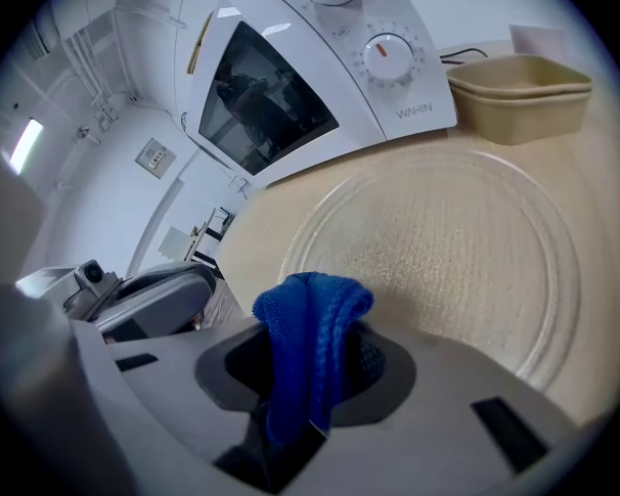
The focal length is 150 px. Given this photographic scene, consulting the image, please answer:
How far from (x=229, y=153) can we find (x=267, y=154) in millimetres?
113

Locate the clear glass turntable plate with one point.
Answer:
(459,257)

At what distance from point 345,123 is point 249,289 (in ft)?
0.846

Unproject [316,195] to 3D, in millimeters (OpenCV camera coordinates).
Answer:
(10, -76, 217)

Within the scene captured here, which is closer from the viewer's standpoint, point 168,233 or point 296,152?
point 296,152

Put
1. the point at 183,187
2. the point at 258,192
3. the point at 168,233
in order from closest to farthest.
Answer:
the point at 258,192
the point at 168,233
the point at 183,187

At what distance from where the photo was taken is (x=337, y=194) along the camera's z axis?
187 mm

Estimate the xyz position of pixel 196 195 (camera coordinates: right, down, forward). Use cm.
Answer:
(-187.9, -84.9, 215.5)

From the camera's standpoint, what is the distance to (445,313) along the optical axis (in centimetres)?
7.1

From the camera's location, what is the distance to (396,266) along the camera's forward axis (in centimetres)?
10.4

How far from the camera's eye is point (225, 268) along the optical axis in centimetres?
33.4

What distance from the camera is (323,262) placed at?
0.153 meters

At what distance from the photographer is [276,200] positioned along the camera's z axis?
1.022ft

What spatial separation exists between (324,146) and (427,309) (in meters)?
0.219

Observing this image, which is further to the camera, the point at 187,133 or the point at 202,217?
the point at 202,217

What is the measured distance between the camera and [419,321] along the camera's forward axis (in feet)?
0.258

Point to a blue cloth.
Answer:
(311,309)

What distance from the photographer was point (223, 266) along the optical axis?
0.351m

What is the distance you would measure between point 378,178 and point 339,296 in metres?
0.137
